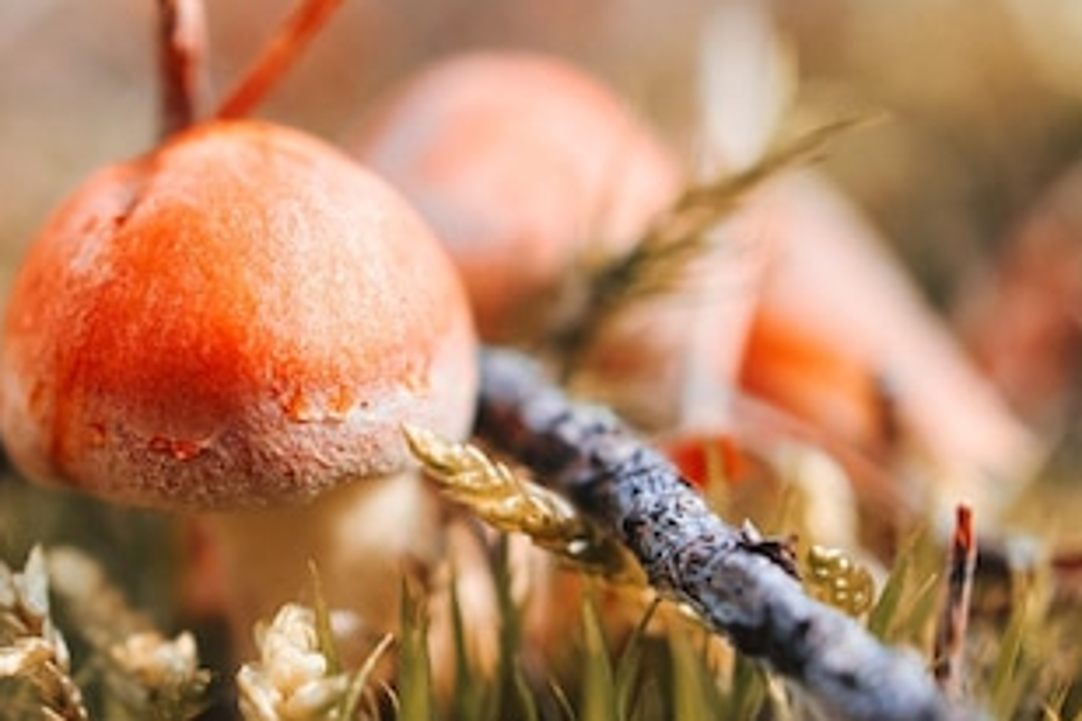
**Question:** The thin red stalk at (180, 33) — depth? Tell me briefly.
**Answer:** 13.1 centimetres from the camera.

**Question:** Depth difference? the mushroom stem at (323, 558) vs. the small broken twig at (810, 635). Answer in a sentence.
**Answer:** The mushroom stem at (323, 558) is 3.0 centimetres farther back.

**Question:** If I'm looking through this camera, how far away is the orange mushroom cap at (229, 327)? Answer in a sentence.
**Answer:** The camera is 11.9 centimetres from the orange mushroom cap at (229, 327).

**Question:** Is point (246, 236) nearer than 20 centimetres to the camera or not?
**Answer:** yes

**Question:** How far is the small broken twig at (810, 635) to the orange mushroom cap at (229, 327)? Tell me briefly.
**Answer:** 3.3 centimetres

